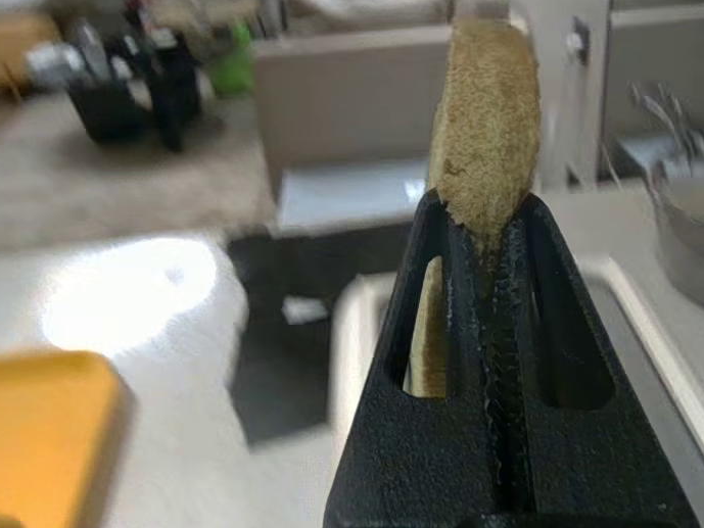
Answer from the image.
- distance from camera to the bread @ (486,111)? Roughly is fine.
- 12cm
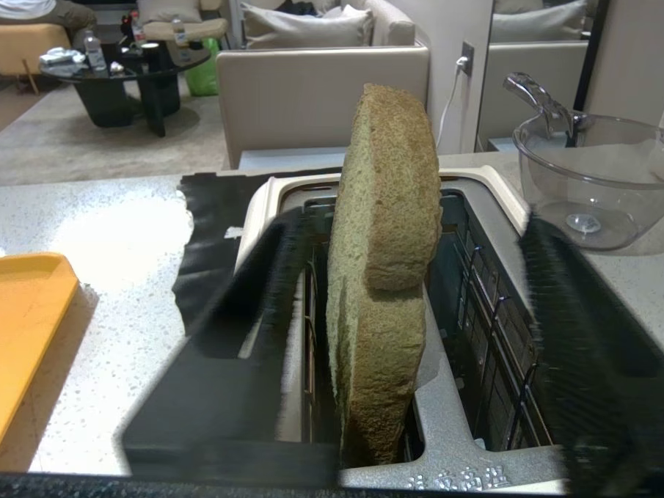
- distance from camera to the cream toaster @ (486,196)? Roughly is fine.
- 22cm
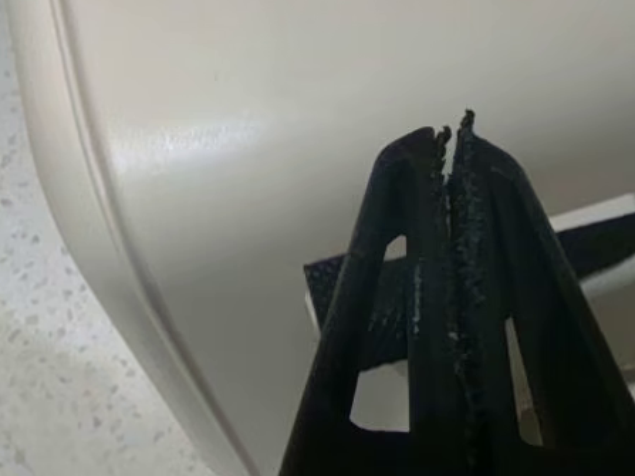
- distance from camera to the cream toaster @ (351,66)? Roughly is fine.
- 14cm
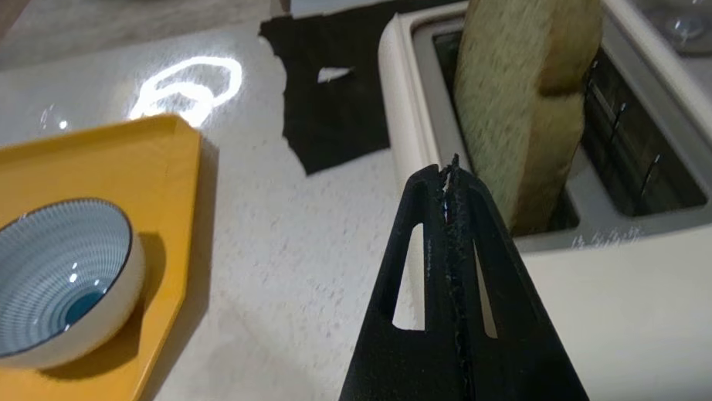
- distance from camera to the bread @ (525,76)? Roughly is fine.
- 15cm
